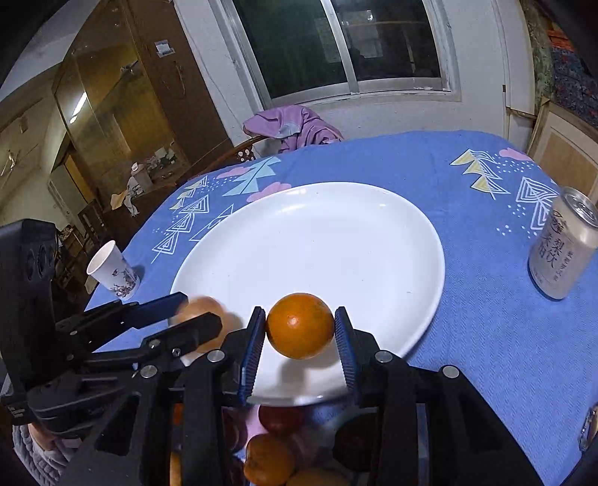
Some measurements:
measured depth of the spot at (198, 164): 105 cm
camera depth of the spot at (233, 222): 29 cm
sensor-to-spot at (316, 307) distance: 12 cm
